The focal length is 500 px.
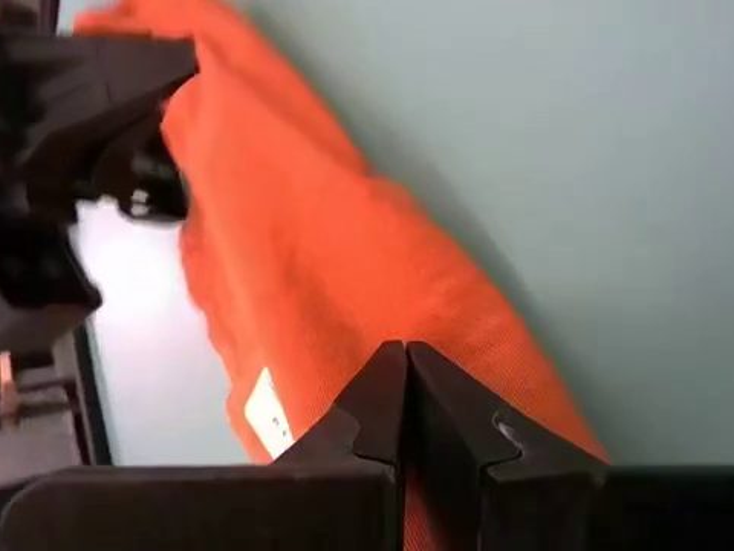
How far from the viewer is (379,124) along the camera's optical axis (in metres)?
0.168

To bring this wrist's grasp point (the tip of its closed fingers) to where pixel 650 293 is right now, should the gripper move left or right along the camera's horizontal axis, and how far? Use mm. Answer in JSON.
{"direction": "right", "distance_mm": 50}

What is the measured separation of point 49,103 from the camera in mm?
186

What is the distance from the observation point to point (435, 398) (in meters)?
0.078

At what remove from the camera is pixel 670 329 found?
0.326 ft

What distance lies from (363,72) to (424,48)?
0.098 ft

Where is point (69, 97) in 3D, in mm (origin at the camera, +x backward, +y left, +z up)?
(-186, 114, 68)

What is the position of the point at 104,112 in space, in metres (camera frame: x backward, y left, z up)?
(-0.188, 0.101, 0.063)

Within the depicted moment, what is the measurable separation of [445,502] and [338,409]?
0.022 metres

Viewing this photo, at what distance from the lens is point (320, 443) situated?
2.47 inches

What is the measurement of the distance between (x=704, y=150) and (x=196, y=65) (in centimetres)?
17.2

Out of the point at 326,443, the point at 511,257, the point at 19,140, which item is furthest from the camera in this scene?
the point at 19,140

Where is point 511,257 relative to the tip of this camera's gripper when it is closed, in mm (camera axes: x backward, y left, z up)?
(-19, -29, 24)

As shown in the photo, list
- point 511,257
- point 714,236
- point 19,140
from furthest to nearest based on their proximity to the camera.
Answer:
point 19,140, point 511,257, point 714,236

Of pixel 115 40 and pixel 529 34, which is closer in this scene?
pixel 529 34

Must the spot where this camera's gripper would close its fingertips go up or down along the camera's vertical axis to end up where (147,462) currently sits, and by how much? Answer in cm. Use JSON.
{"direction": "down", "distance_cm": 14.5}

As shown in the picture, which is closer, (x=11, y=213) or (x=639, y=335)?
(x=639, y=335)

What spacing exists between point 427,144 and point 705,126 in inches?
2.93

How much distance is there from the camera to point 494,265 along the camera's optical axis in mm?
133

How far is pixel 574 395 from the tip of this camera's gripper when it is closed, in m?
0.042

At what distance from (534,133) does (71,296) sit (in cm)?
19.7

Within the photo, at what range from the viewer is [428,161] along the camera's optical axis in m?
0.151

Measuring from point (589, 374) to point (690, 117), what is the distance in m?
0.057

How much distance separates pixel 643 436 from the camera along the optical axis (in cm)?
10.4

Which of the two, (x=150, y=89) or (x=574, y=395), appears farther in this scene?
(x=150, y=89)

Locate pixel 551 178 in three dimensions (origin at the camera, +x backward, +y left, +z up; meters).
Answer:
(-0.119, -0.044, 0.023)

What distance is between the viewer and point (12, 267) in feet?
0.652
